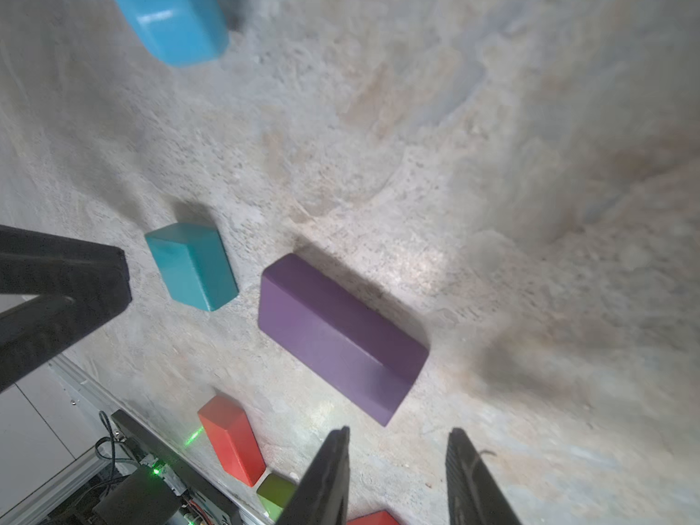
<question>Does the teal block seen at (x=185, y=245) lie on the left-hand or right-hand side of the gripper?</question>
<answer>left</answer>
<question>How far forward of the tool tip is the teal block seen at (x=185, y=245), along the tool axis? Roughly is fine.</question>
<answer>47 mm</answer>
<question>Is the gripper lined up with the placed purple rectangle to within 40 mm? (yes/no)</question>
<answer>yes</answer>
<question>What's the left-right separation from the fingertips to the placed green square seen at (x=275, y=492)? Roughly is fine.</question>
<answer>86 mm left</answer>
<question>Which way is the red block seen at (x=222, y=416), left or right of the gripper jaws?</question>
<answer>left</answer>
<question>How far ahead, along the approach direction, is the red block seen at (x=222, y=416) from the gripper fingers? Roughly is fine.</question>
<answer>75 mm</answer>
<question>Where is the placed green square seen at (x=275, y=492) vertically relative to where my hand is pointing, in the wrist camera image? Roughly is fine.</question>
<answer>143 mm down</answer>
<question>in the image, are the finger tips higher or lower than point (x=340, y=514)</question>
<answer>higher</answer>
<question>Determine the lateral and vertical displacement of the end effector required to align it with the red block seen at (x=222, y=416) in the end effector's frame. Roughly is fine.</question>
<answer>114 mm left, then 86 mm down</answer>
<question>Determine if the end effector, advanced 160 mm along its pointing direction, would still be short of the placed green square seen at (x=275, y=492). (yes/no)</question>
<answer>no</answer>
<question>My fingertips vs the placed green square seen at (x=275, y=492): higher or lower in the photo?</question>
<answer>higher</answer>
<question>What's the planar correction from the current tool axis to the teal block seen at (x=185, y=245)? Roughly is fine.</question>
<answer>83 mm left, then 39 mm up</answer>
